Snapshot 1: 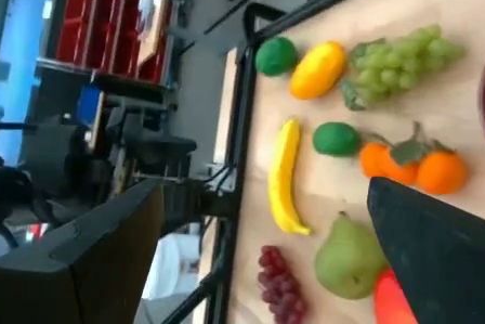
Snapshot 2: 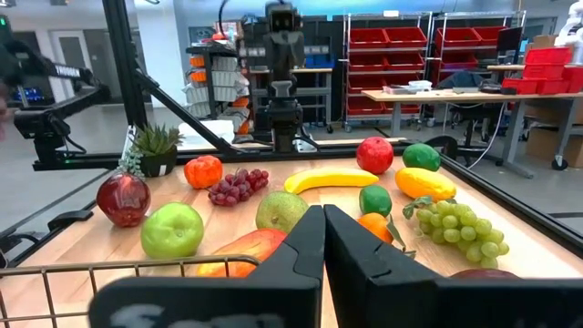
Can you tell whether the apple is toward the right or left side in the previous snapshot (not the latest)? Right.
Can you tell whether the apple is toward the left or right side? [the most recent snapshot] Left.
